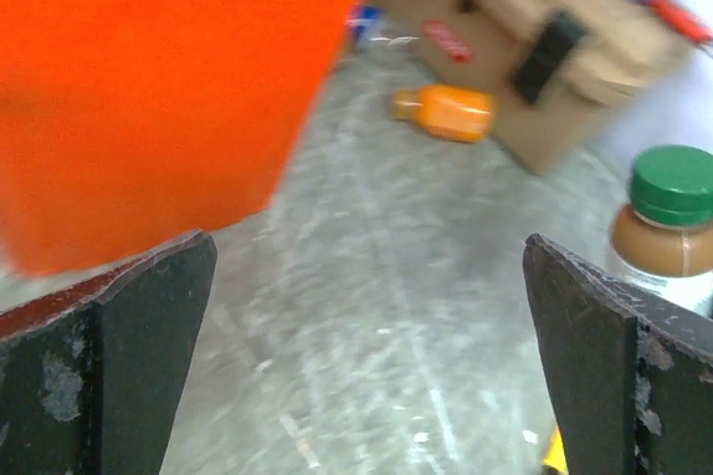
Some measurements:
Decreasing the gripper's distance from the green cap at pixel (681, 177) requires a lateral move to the right.
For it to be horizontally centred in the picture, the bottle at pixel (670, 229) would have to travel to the left.
